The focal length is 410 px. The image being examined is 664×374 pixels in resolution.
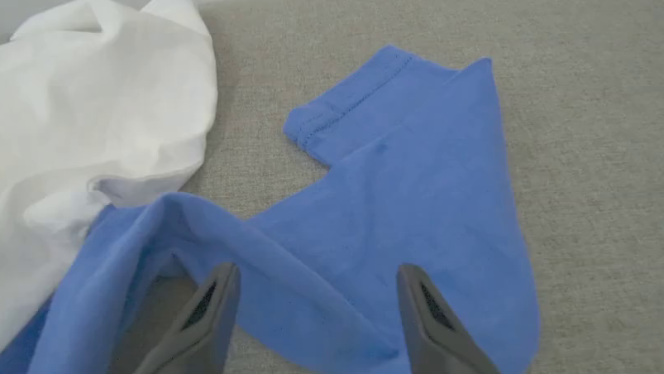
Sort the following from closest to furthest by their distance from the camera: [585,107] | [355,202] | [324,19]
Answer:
[355,202], [585,107], [324,19]

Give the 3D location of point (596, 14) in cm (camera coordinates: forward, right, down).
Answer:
(32.0, 19.3, -12.5)

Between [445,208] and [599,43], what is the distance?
19.3cm

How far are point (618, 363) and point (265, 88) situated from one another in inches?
9.65

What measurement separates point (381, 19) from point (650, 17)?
19.2 centimetres

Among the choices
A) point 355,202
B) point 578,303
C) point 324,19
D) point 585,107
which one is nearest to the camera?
point 578,303

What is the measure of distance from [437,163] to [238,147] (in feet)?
0.377

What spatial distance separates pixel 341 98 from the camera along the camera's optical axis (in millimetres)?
259

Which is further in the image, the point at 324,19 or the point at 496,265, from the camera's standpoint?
the point at 324,19

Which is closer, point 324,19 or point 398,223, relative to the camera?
point 398,223

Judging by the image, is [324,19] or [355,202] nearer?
[355,202]

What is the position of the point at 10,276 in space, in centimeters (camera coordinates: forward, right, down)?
(15.8, -13.1, 3.6)

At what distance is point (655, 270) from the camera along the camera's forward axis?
0.175m

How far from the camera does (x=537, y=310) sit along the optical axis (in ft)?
0.523

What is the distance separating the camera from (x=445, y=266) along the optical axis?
177 mm

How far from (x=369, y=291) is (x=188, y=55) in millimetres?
190

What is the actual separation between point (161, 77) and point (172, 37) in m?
0.032

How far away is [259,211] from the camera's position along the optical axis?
212mm

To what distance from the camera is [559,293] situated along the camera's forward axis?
0.170m

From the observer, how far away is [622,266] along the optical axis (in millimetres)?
178

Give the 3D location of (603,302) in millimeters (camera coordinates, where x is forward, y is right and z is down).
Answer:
(166, 114, 48)

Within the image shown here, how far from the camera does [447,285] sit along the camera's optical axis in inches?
6.66

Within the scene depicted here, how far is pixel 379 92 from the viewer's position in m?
0.257
